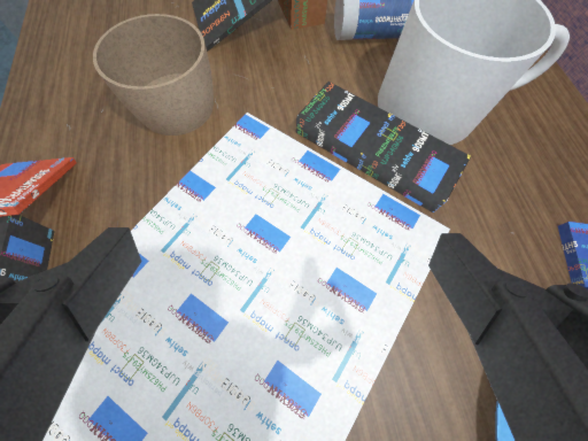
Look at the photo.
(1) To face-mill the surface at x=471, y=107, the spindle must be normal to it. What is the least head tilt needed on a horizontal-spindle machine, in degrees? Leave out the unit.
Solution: 0
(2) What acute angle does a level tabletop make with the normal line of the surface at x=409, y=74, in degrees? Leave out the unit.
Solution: 0
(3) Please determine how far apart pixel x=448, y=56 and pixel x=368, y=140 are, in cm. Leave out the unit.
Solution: 7.5
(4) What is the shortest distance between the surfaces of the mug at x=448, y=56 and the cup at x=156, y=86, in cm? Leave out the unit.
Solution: 15.5
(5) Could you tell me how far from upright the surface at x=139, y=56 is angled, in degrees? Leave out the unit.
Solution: 6
